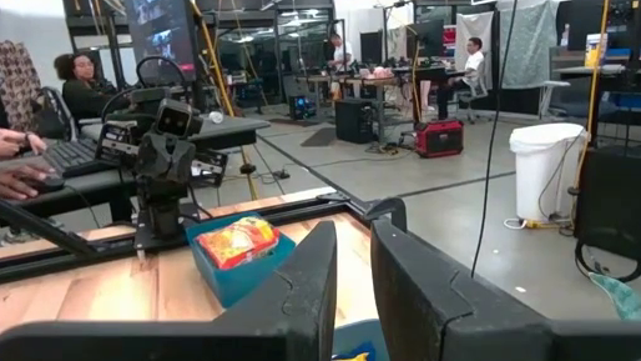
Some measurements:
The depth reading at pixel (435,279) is 7.2cm.
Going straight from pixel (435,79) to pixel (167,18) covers 414.7cm.
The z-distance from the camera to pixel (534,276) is 204.5cm.
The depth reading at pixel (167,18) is 113.9cm.
